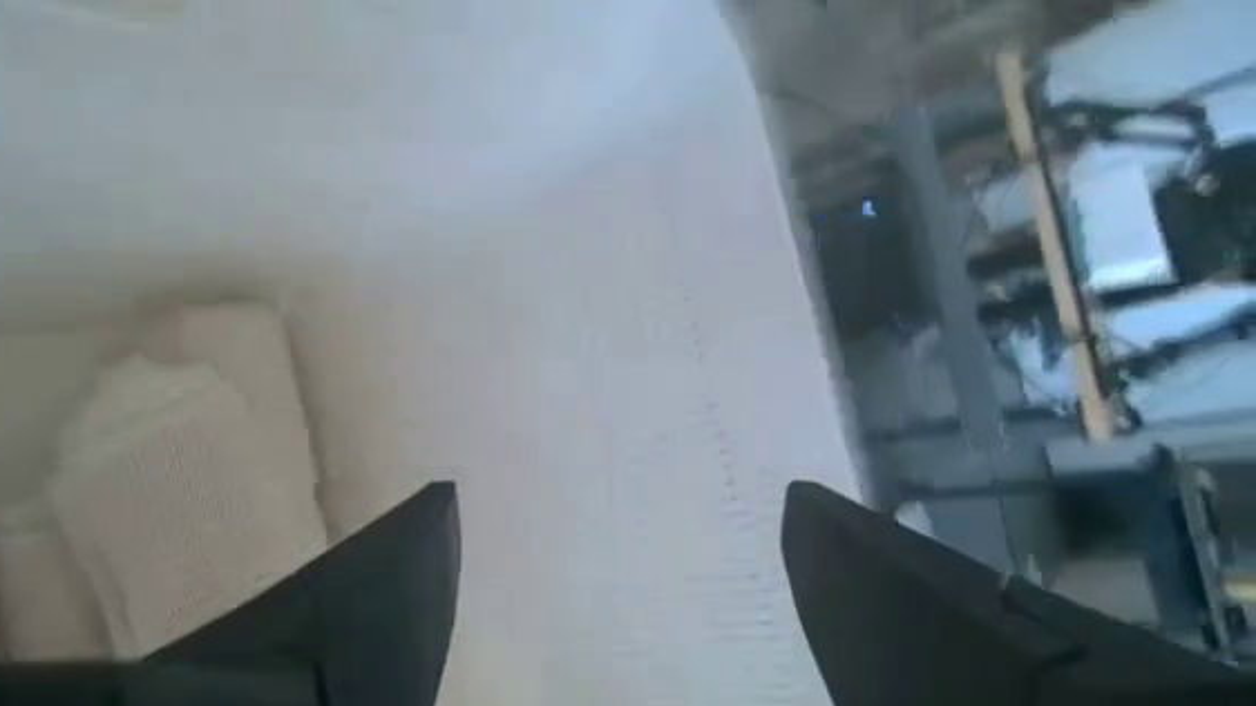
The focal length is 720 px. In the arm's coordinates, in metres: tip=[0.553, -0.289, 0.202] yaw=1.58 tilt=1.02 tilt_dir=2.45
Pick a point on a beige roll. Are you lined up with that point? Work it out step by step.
Beige roll: pixel (162, 497)
Going straight down, the gripper lands at: (181, 589)
Offset right in the picture ≈ -0.011 m
Offset up in the picture ≈ 0.026 m
Picture right, in the arm's axes = (cos(yaw), sin(yaw)) = (cos(1.58), sin(1.58)) = (-0.009, 1.000)
Picture up, in the arm's axes = (-sin(yaw), cos(yaw)) = (-1.000, -0.009)
Move = offset right × picture right + offset up × picture up = -0.011 × (-0.009, 1.000) + 0.026 × (-1.000, -0.009) = (-0.026, -0.011) m
Target = tip + move = (0.553, -0.289) + (-0.026, -0.011) = (0.527, -0.300) m
Distance to move = √((-0.026)² + (-0.011)²) = 0.028 m
Lined up (within 0.02 m)? 0.028 ≥ 0.02, so no
